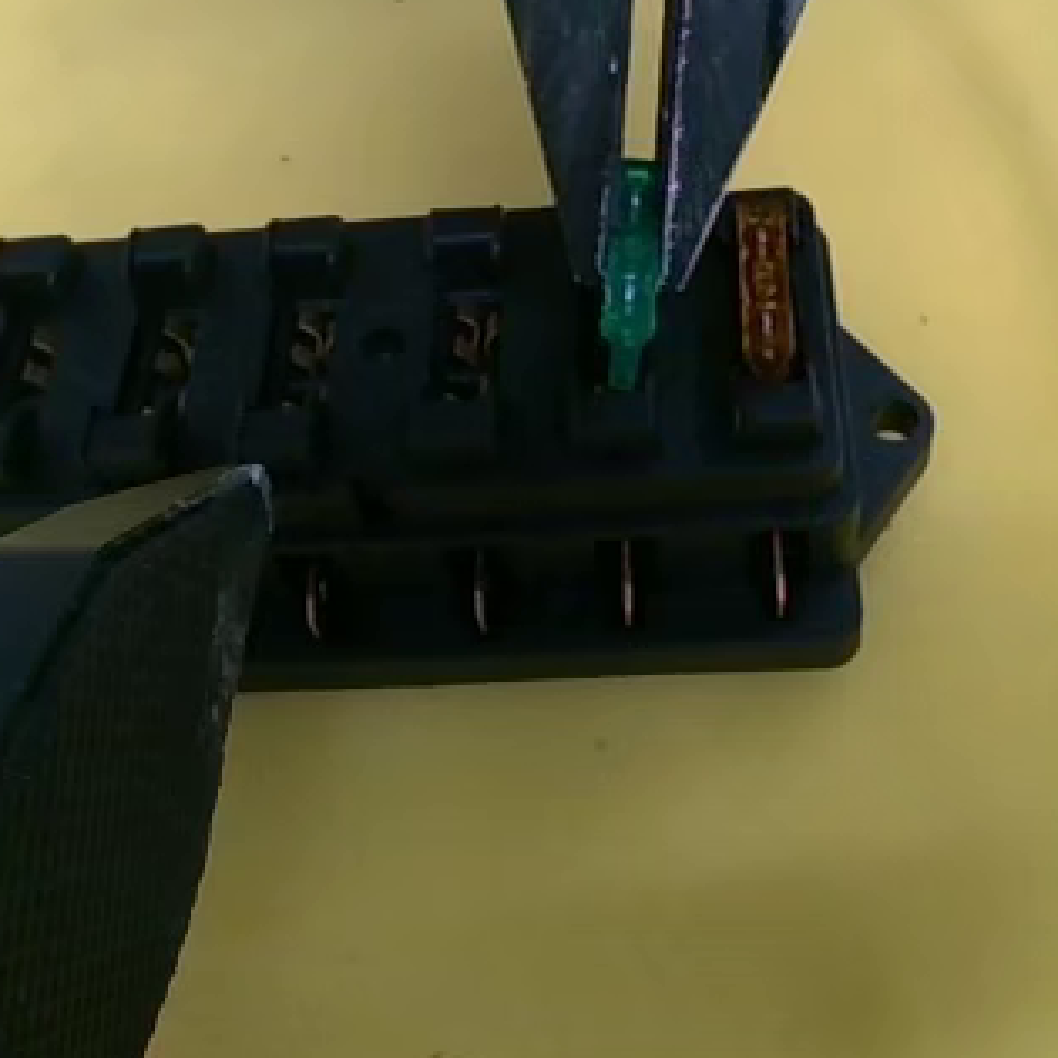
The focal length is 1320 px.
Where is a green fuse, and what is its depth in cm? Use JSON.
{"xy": [626, 303], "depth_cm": 12.4}
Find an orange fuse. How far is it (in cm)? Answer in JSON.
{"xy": [764, 290], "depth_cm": 13.2}
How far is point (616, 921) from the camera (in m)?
0.128
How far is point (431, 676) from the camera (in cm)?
14.2
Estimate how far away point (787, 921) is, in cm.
12.7
